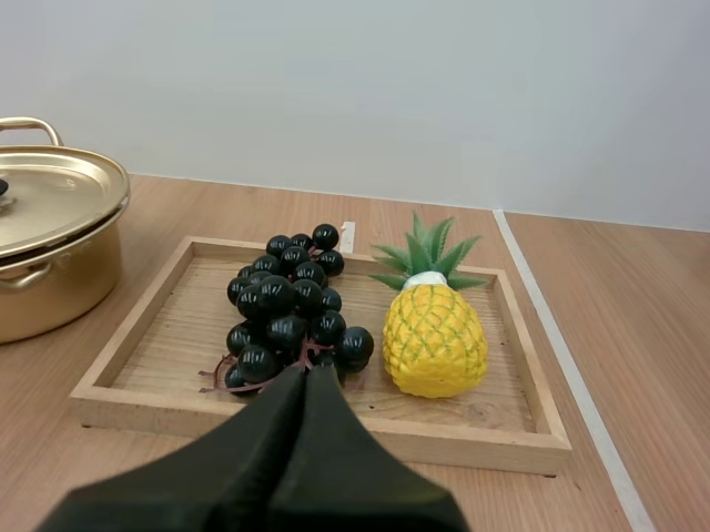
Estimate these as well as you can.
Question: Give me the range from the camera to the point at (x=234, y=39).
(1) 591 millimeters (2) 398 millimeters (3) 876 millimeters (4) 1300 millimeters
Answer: 2

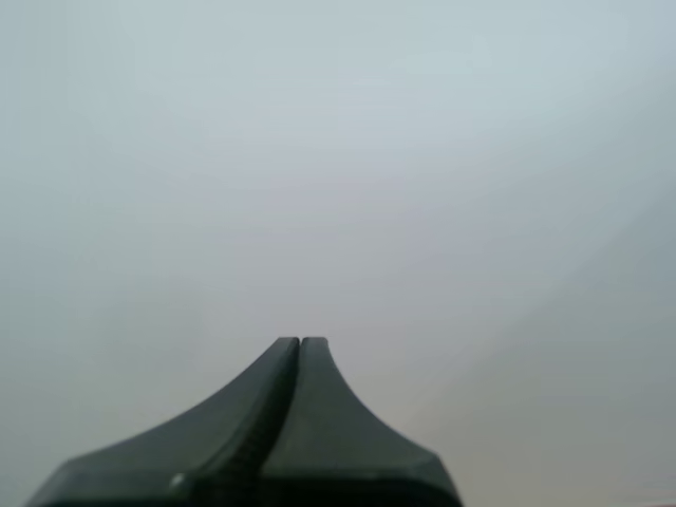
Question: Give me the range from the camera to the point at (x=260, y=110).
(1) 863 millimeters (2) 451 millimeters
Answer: 2

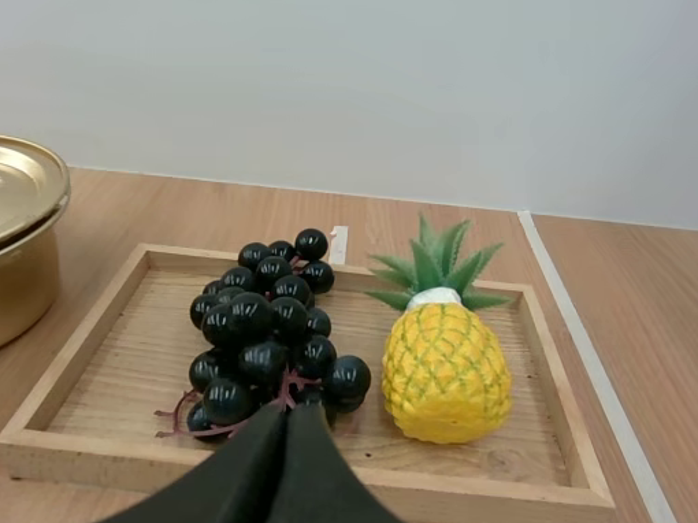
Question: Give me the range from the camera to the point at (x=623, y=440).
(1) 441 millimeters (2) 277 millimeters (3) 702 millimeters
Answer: 2

